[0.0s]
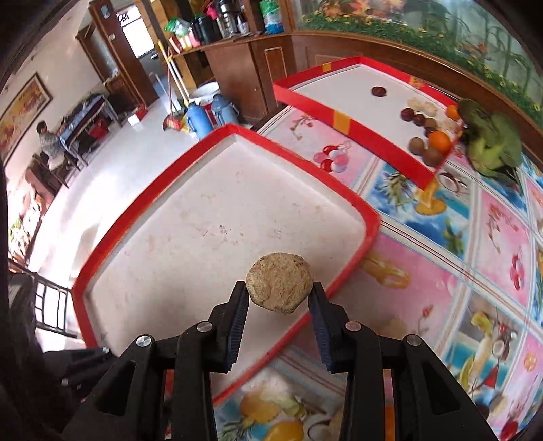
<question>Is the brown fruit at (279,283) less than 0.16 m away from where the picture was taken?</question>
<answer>Yes.</answer>
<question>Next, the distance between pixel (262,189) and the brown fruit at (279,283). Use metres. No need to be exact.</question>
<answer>About 0.13 m.</answer>
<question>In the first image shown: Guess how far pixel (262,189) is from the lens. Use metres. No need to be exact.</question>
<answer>About 0.21 m.</answer>
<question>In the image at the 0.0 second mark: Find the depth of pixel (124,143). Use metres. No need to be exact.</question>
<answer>About 1.96 m.</answer>
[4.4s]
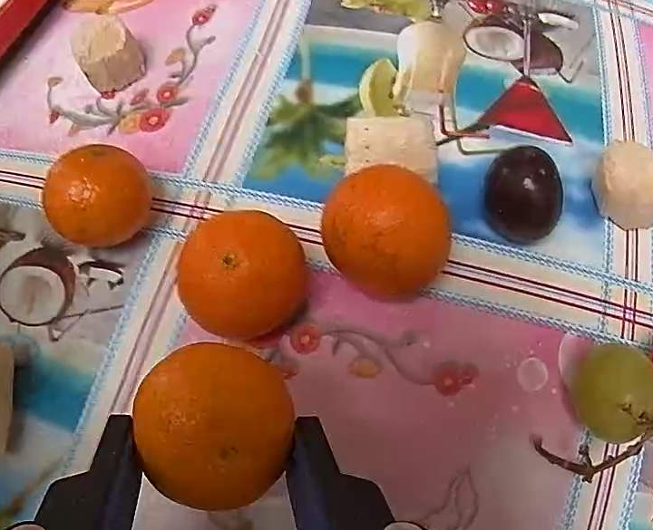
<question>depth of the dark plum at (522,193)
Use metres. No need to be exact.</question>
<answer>About 0.15 m.</answer>
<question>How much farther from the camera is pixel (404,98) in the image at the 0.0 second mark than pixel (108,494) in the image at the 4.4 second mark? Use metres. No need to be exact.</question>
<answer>0.18 m.</answer>
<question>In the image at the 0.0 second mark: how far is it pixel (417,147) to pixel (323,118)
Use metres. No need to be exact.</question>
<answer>About 0.13 m.</answer>
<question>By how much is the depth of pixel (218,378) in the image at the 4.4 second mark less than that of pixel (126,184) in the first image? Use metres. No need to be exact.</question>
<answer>1.42 m.</answer>
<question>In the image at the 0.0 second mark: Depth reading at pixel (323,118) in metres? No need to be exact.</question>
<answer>About 0.24 m.</answer>
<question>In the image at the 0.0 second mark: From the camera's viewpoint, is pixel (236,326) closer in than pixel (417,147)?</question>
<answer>Yes.</answer>
